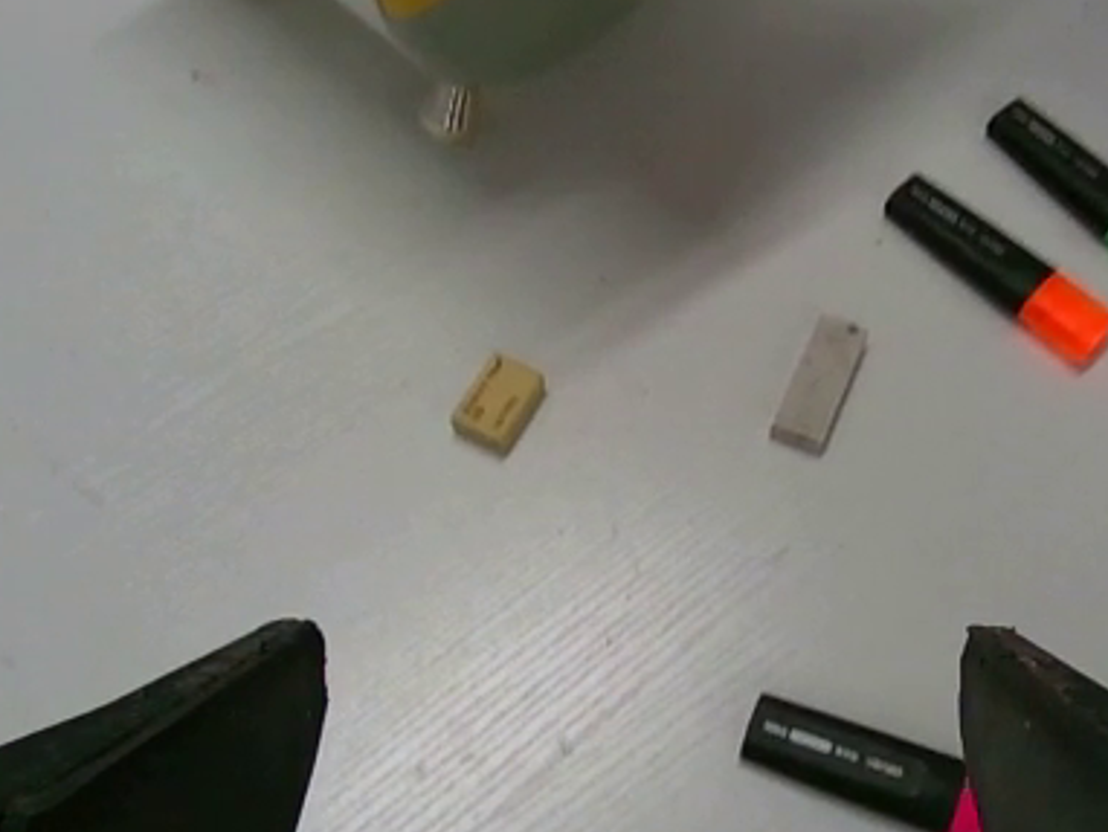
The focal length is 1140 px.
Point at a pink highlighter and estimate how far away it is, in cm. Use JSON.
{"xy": [909, 784], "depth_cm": 37.4}
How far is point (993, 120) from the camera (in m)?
0.497
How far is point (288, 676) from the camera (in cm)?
13.6
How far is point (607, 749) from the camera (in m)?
0.387
